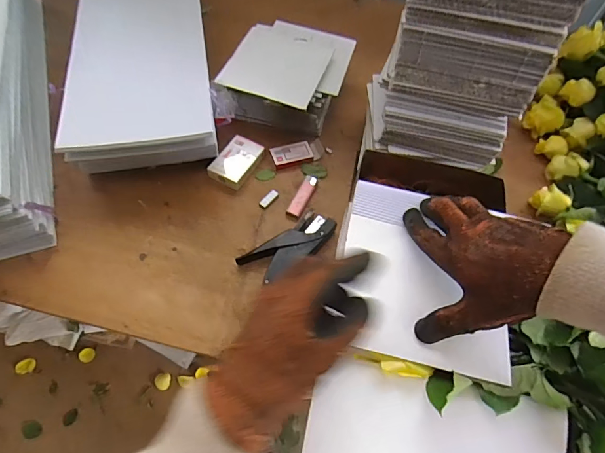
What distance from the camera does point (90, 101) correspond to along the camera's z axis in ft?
1.88

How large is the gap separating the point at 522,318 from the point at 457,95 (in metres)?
0.29

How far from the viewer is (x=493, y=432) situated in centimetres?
31.3

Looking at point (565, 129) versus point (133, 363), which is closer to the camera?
point (565, 129)

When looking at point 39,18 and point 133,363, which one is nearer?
point 39,18

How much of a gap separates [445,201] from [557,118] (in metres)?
0.53

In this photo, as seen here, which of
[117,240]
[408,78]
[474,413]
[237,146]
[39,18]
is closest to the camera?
[474,413]

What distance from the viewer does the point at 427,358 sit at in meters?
0.33

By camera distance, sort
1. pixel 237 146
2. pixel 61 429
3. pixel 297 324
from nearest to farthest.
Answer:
1. pixel 297 324
2. pixel 237 146
3. pixel 61 429

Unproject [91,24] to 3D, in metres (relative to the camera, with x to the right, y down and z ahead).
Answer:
(-0.361, -0.345, 0.667)

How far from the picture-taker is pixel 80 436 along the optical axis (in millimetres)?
1165

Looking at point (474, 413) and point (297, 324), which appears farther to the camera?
point (474, 413)

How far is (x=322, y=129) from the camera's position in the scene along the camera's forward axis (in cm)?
72.0

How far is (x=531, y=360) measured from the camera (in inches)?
13.65

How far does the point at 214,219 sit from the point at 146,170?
15.2 centimetres

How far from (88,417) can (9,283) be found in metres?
0.86

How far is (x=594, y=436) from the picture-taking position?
342 mm

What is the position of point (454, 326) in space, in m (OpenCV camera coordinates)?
(0.124, 0.082, 0.319)

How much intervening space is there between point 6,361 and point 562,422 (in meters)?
1.50

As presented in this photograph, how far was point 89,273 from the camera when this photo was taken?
0.54 m

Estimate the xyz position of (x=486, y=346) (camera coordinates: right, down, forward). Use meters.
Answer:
(0.160, 0.105, 0.340)

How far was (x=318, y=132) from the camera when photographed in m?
0.69

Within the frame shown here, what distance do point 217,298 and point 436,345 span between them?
1.016 ft
